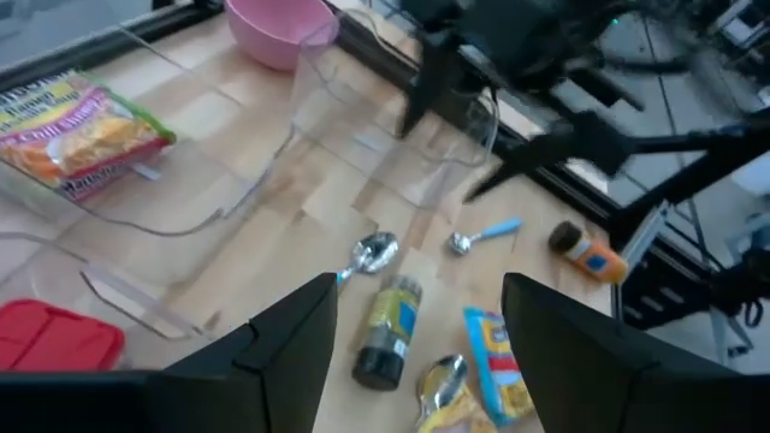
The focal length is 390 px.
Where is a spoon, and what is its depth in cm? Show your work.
Location: (442, 380)
Endpoints: (421, 377), (451, 400)
Size in pixels = √((451 − 421)² + (400 − 377)²) = 38 px
Physical size ≈ 3.5 cm
Distance from the camera = focal length × physical size ÷ size in pixels = 390 × 3.5 ÷ 38 = 35.9 cm
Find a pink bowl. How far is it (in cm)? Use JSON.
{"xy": [268, 19], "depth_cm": 56.5}
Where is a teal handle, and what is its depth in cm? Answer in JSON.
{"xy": [507, 227], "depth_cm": 56.6}
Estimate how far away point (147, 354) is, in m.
0.303
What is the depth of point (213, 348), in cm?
6.4
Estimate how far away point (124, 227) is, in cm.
34.6
